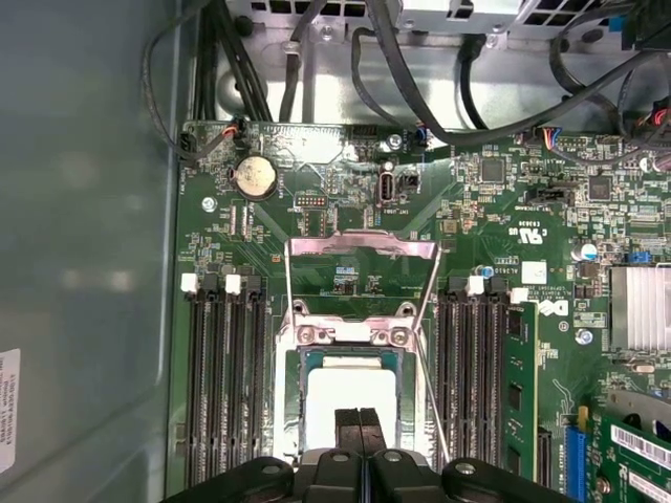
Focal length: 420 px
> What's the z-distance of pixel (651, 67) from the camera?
22.2 cm.
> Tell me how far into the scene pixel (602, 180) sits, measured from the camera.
21.8 cm.
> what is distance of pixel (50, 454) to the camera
12.0 cm.
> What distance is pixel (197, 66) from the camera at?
23.1 cm.
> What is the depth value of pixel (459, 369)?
20.8 cm.
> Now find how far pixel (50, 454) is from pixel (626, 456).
21.6 cm.
